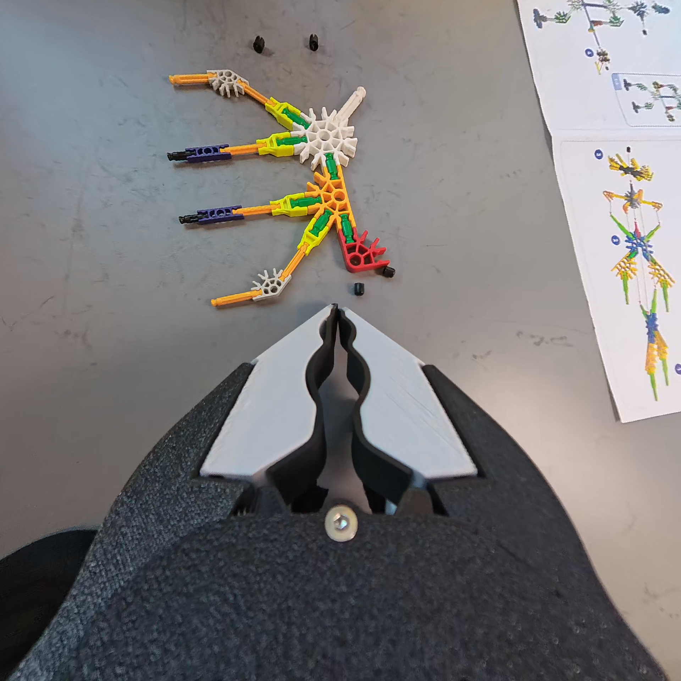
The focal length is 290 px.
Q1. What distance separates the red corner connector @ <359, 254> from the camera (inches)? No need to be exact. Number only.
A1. 6

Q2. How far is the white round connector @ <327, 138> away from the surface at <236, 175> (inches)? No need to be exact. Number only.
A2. 2

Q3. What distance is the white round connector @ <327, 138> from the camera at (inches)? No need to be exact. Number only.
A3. 7

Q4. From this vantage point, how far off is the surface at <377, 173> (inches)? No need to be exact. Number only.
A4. 7

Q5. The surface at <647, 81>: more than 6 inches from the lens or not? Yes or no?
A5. Yes

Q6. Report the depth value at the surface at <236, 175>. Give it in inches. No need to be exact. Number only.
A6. 6

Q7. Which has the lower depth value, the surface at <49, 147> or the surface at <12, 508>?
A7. surface at <12, 508>

